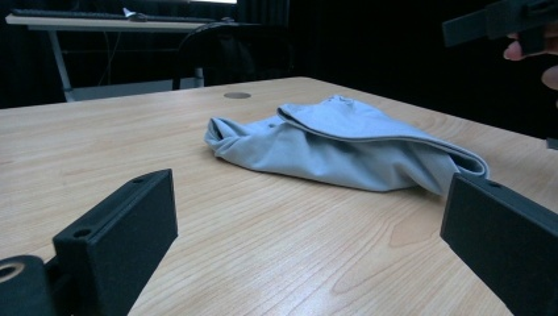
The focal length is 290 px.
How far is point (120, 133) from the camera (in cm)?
33.7
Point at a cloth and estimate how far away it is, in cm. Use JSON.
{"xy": [332, 141], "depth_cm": 26.1}
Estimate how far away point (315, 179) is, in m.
0.256
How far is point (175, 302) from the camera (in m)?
0.145
